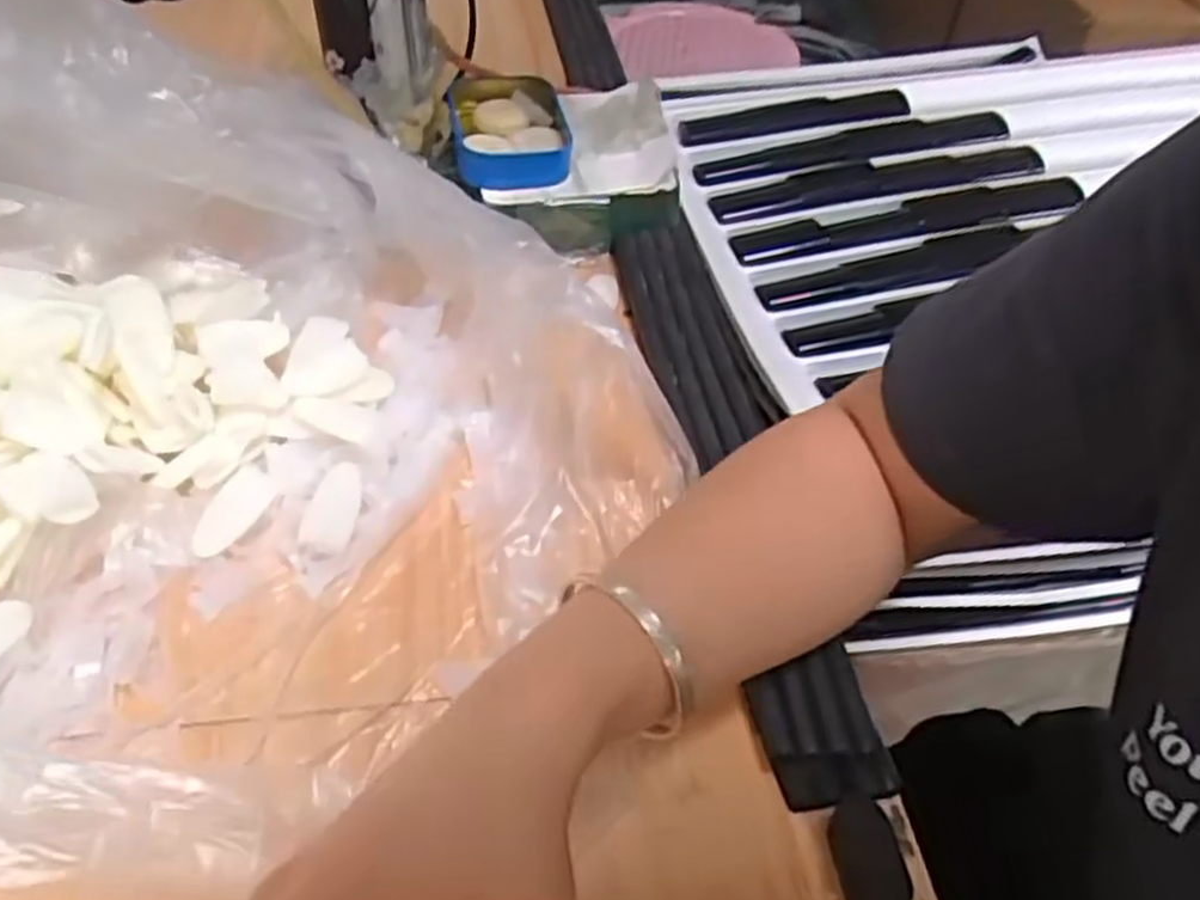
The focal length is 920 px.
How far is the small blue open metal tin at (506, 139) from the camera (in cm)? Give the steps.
Edges: (450, 134), (570, 135)
Real size ≈ 7.3 cm
Apparent size = sqrt((570 - 450)^2 + (135 - 134)^2) = 120 px
Depth = focal length * real size / apparent size = 920 * 7.3 / 120 = 56.0 cm
